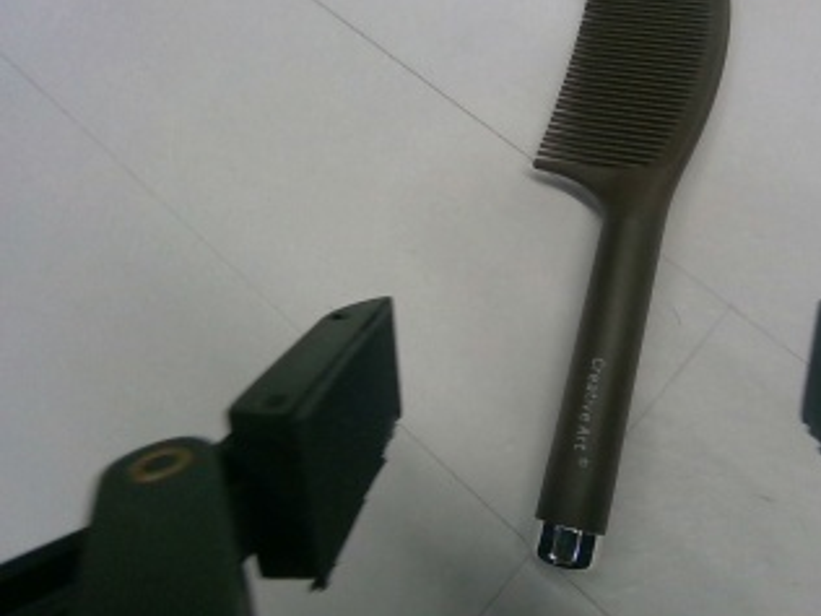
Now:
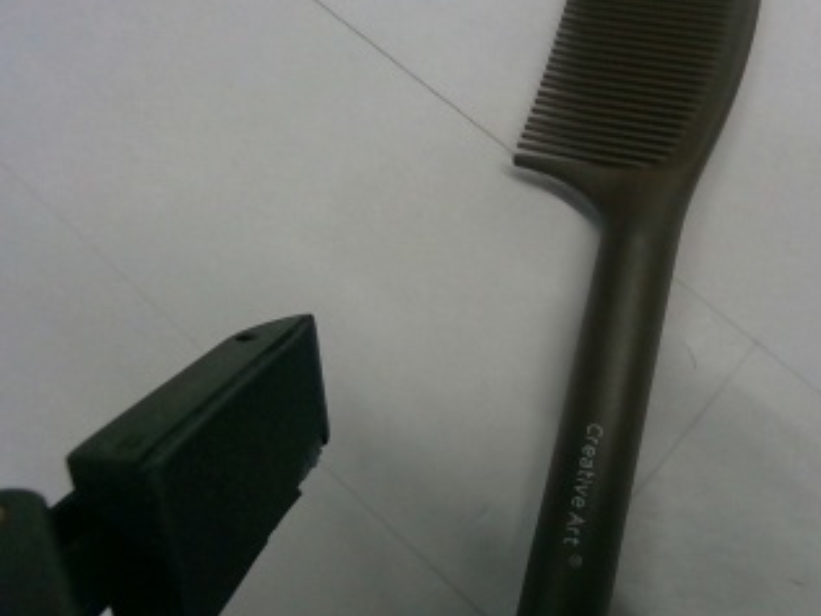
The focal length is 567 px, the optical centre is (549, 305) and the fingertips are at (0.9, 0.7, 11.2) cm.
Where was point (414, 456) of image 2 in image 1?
[455, 399]
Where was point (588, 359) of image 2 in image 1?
[593, 311]
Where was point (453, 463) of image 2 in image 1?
[485, 403]
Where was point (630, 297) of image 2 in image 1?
[625, 264]
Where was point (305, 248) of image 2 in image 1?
[369, 237]
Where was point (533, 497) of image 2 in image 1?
[549, 427]
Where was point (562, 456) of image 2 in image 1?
[573, 384]
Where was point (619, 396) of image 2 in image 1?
[618, 338]
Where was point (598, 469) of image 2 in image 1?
[601, 392]
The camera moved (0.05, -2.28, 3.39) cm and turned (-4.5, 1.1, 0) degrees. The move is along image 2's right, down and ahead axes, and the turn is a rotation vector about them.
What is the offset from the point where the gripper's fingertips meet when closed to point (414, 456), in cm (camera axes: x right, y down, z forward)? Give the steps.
In image 1: (455, 399)
Lens distortion: small
Corrected for the turn = (455, 399) rotated by (4.5, -1.1, 0) degrees = (445, 354)
Parallax in y = 354 - 456 = -102 px
Pixels from centre = 354 - 305 = 49 px
Depth = (focal length × move down - pixels from centre × move ahead) / parallax = (567 × (-2.28) - 49 × 3.39) / (-102) = (-1292.76 - 166.11) / (-102) = -1458.87 / (-102) = 14.3 cm
Right of the camera = (x - centre x) × depth / focal length = (414 - 549) × 14.3 / 567 = -3.4 cm
Down from the camera = (y - centre y) × depth / focal length = (456 - 305) × 14.3 / 567 = 3.8 cm
From the fingertips = (right, down, depth) - fingertips = (-3.4, 3.8, 14.3) - (0.9, 0.7, 11.2) = (-4.3, 3.1, 3.1) cm
Between the fingers? no
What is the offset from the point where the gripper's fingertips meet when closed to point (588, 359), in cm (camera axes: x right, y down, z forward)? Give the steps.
In image 1: (593, 311)
Lens distortion: small
Corrected for the turn = (593, 311) rotated by (4.5, -1.1, 0) degrees = (582, 266)
Parallax in y = 266 - 359 = -93 px
Pixels from centre = 266 - 305 = -39 px
Depth = (focal length × move down - pixels from centre × move ahead) / parallax = (567 × (-2.28) - (-39) × 3.39) / (-93) = (-1292.76 - (-132.21)) / (-93) = -1160.55 / (-93) = 12.5 cm
Right of the camera = (x - centre x) × depth / focal length = (588 - 549) × 12.5 / 567 = 0.9 cm
Down from the camera = (y - centre y) × depth / focal length = (359 - 305) × 12.5 / 567 = 1.2 cm
From the fingertips = (right, down, depth) - fingertips = (0.9, 1.2, 12.5) - (0.9, 0.7, 11.2) = (0.0, 0.5, 1.3) cm
Between the fingers? maybe
